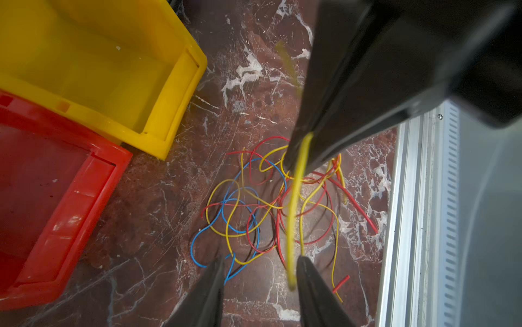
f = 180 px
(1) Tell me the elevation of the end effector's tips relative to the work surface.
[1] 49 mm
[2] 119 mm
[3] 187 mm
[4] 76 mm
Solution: 2
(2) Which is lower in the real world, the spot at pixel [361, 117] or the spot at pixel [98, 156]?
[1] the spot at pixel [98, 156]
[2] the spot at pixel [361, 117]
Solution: 1
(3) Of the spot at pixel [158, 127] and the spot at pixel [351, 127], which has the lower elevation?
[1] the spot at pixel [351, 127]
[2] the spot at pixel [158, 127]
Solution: 2
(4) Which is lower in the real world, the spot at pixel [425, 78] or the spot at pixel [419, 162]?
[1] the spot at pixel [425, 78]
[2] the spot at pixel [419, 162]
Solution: 2
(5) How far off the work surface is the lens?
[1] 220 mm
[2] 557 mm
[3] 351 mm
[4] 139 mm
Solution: 1
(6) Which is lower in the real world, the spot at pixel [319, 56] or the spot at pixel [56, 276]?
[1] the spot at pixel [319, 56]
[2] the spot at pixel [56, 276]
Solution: 2
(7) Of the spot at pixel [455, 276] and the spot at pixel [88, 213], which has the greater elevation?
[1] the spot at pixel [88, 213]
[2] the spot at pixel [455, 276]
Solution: 1
